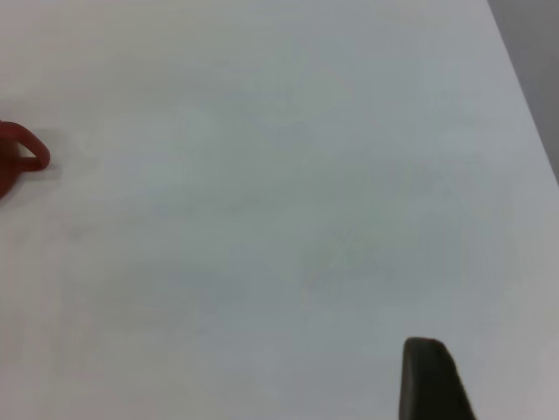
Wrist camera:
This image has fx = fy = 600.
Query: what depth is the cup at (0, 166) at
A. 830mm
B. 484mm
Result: B
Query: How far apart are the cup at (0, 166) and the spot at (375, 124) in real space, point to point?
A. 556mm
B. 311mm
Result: B
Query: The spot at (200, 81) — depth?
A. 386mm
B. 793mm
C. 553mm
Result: C
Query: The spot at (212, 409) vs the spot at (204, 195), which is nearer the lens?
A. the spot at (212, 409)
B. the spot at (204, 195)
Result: A
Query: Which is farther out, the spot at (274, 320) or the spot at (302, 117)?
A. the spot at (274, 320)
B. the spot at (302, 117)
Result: B
